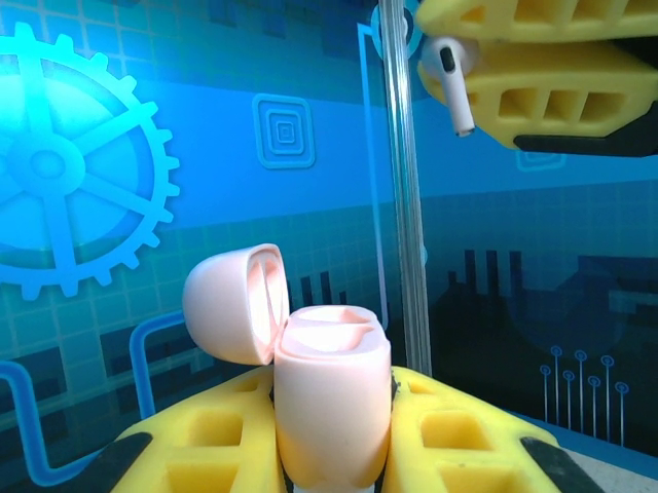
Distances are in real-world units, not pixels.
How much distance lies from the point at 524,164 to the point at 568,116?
612 millimetres

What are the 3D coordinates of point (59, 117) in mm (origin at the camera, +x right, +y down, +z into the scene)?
(-298, -142, 437)

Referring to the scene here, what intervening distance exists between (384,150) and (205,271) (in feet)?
2.530

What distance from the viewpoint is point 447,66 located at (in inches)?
4.25

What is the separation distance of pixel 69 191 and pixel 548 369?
76.5 cm

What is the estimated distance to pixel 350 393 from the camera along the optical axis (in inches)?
2.41

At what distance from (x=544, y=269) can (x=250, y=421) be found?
2.317 feet

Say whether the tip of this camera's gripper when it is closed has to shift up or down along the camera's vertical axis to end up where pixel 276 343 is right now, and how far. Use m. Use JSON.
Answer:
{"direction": "up", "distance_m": 0.017}

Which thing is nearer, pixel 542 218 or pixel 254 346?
pixel 254 346

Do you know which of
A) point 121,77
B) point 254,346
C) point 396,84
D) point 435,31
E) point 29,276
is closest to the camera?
point 254,346

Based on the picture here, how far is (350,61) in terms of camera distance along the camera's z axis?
73.7 cm

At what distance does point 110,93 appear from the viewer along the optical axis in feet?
1.548

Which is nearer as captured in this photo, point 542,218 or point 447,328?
point 542,218

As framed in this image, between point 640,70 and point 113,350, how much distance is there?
0.533 meters

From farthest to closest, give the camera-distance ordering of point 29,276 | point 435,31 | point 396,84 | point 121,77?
point 396,84
point 121,77
point 29,276
point 435,31

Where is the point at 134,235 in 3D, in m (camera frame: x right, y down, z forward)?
(-0.241, -0.013, 0.493)

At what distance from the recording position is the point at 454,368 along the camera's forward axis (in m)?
0.825

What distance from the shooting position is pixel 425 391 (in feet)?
0.255

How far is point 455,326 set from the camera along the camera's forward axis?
80.7 cm

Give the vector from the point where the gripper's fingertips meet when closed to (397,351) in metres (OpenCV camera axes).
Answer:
(0.143, 0.190, 0.753)

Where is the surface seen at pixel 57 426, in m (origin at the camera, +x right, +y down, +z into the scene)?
(-0.300, 0.200, 0.437)

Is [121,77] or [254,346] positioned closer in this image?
[254,346]

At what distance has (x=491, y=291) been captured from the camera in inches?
29.19

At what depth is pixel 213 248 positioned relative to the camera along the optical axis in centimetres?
56.3

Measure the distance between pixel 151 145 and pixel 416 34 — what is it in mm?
553

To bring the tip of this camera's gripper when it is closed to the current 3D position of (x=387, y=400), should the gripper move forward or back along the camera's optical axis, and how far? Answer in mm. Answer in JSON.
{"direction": "back", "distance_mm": 25}

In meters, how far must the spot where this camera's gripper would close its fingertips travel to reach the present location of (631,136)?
0.113
